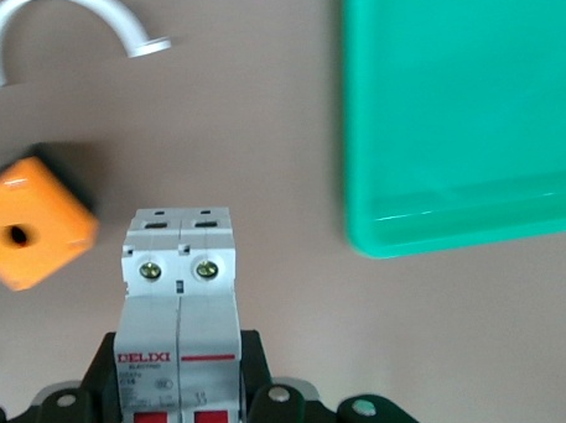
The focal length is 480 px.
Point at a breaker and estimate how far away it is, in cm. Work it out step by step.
Position in the image: (178, 334)
Edge pixels: (115, 344), (239, 339)
Size in the image = √((239 - 115)² + (344 - 339)²) = 124 px
Physical size ≈ 3.5 cm
Distance = focal length × physical size / size in the image = 480 × 3.5 / 124 = 13.5 cm
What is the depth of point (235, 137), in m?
0.40
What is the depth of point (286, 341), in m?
0.51
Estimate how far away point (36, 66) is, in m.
0.36
